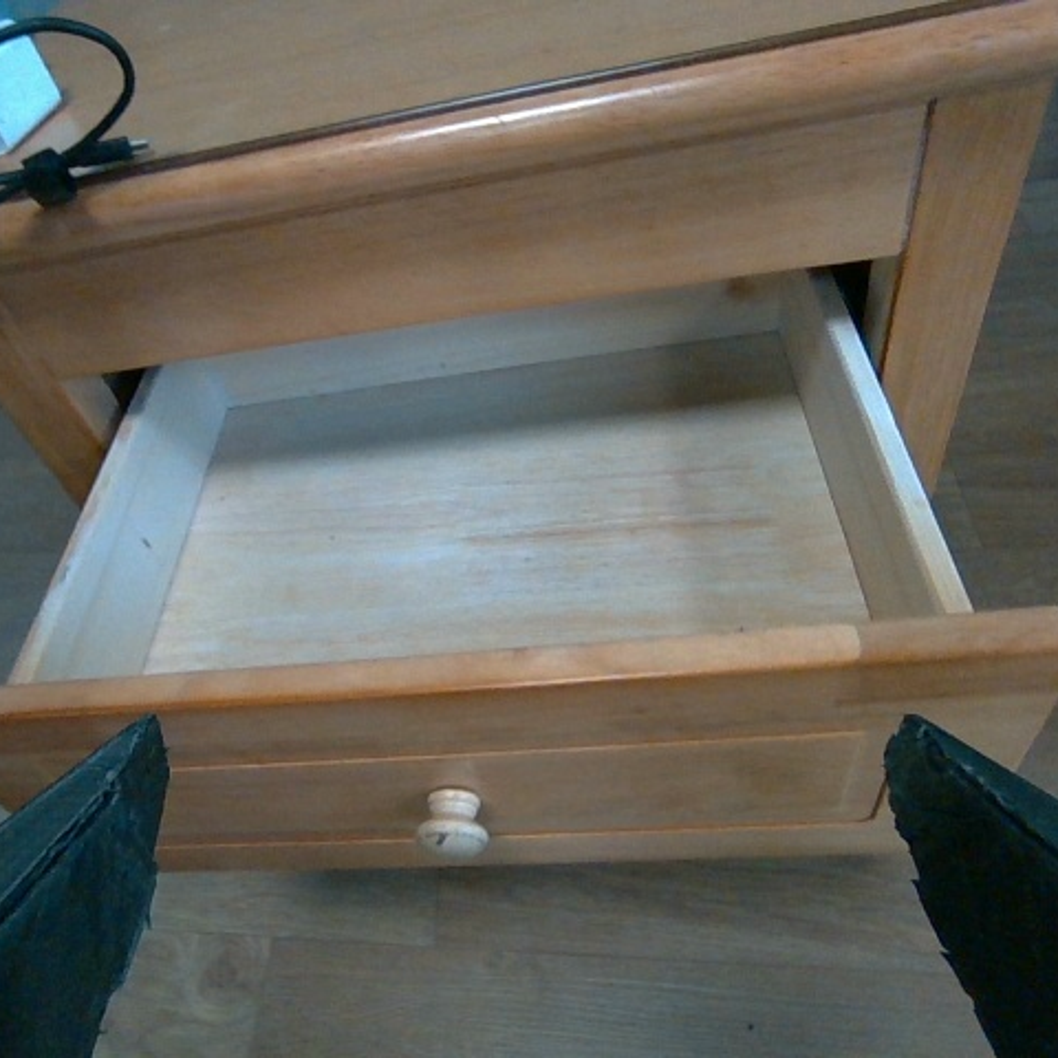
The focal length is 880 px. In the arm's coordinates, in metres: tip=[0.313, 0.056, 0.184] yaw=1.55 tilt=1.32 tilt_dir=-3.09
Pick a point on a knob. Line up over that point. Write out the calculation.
Knob: pixel (455, 818)
Spot straight below the gripper: below the picture
Error right in the picture ~ -0.049 m
Error up in the picture ~ 0.092 m
Picture right, in the arm's axes = (cos(yaw), sin(yaw)) = (cos(1.55), sin(1.55)) = (0.021, 1.000)
Picture up, in the arm's axes = (-sin(yaw), cos(yaw)) = (-1.000, 0.021)
Move = error right * picture right + error up * picture up = -0.049 * (0.021, 1.000) + 0.092 * (-1.000, 0.021) = (-0.093, -0.047) m
Goal = tip + move = (0.313, 0.056) + (-0.093, -0.047) = (0.220, 0.009) m
Length of the move = sqrt((-0.093)**2 + (-0.047)**2) = 0.104 m
Lined up to begin with (within 0.02 m)? 0.104 >= 0.02, so no
